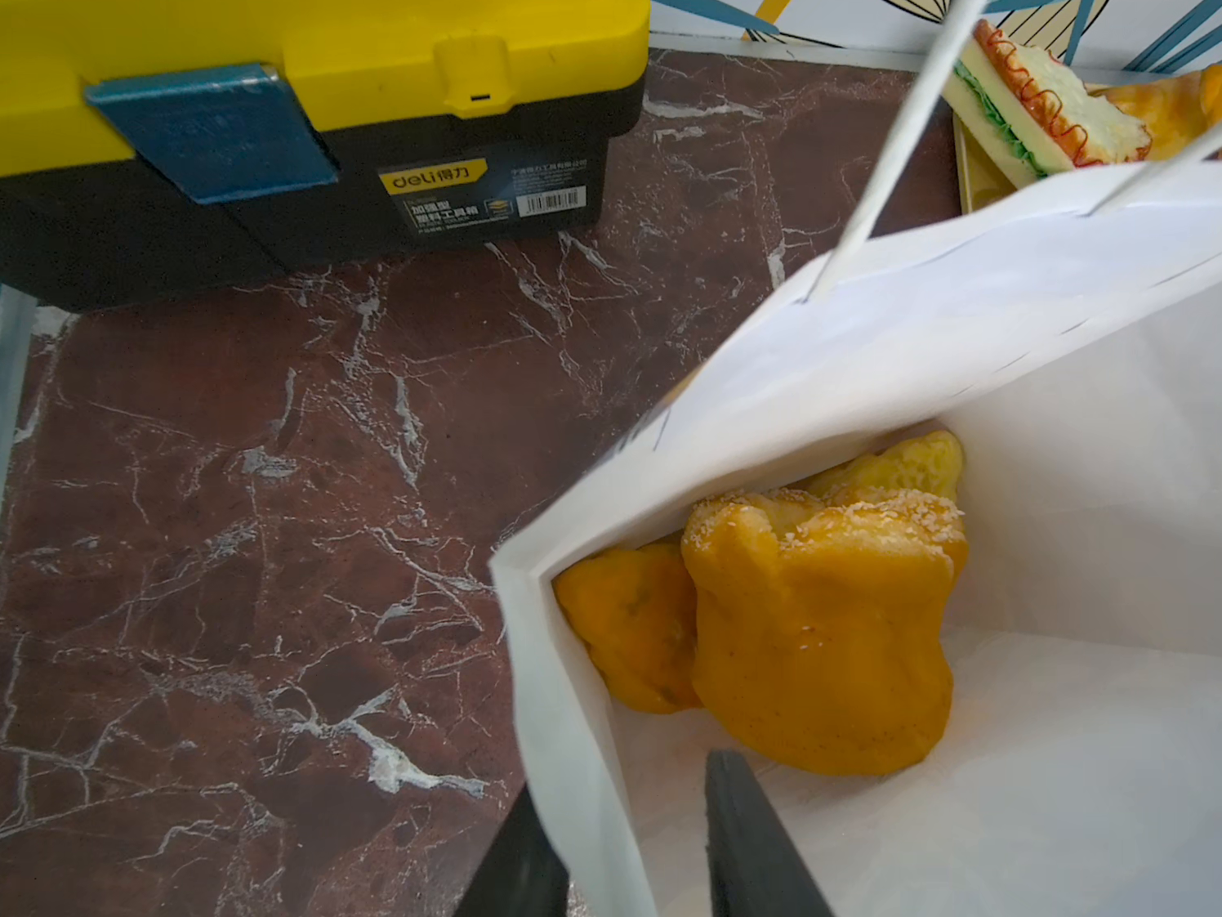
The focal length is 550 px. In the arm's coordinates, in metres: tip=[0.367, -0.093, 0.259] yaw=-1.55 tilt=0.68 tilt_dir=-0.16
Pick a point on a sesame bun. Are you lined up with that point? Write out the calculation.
Sesame bun: pixel (813, 639)
Where the gripper would land if it went straight down: (583, 635)
Offset right in the picture ≈ 0.065 m
Offset up in the picture ≈ 0.013 m
Picture right, in the arm's axes = (cos(yaw), sin(yaw)) = (cos(-1.55), sin(-1.55)) = (0.021, -1.000)
Picture up, in the arm's axes = (-sin(yaw), cos(yaw)) = (1.000, 0.021)
Move = offset right · picture right + offset up · picture up = 0.065 · (0.021, -1.000) + 0.013 · (1.000, 0.021) = (0.014, -0.065) m
Goal = tip + move = (0.367, -0.093) + (0.014, -0.065) = (0.381, -0.158) m
Distance to move = √(0.014² + (-0.065)²) = 0.066 m
Lined up (within 0.02 m)? 0.066 ≥ 0.02, so no
